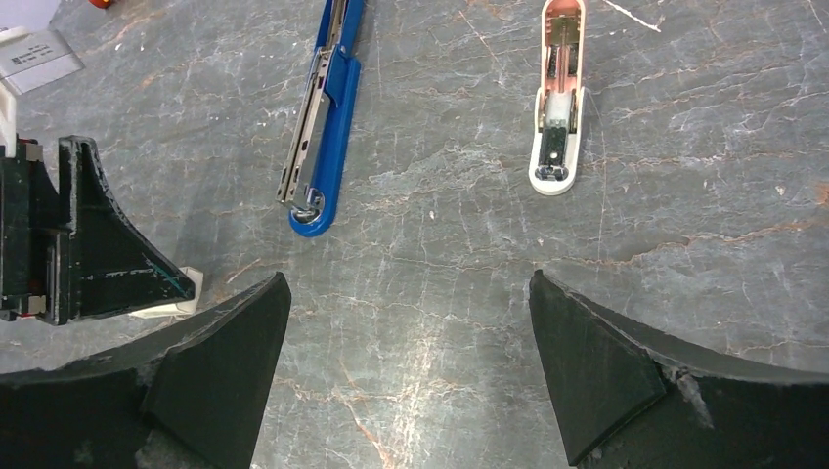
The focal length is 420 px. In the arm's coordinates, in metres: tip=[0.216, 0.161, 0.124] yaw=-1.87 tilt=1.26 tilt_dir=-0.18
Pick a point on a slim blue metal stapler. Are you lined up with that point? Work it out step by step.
Slim blue metal stapler: at (312, 171)
Where the gripper would land if it went straight down: (479, 327)
Gap right in the picture ~ -0.109 m
Gap up in the picture ~ 0.113 m
Picture right, in the arm's axes = (cos(yaw), sin(yaw)) = (cos(-1.87), sin(-1.87)) = (-0.295, -0.956)
Picture up, in the arm's axes = (-sin(yaw), cos(yaw)) = (0.956, -0.295)
Move = gap right * picture right + gap up * picture up = -0.109 * (-0.295, -0.956) + 0.113 * (0.956, -0.295) = (0.140, 0.071) m
New position = tip + move = (0.216, 0.161) + (0.140, 0.071) = (0.356, 0.232) m
Distance to move = sqrt(0.140**2 + 0.071**2) = 0.157 m
Lined up (within 0.02 m)? 0.157 >= 0.02, so no
